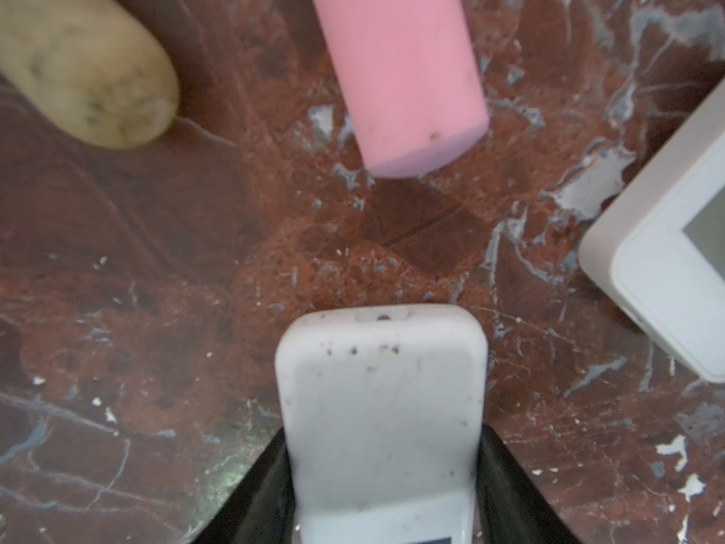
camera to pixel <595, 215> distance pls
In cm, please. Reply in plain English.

The depth of pixel <595, 215> is 7.7 cm.

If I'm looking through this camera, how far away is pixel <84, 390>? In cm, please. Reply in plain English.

Pixel <84, 390> has a depth from the camera of 9.7 cm.

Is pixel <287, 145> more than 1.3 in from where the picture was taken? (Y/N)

Y

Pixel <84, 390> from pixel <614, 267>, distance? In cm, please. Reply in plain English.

The straight-line distance between pixel <84, 390> and pixel <614, 267> is 14.5 cm.

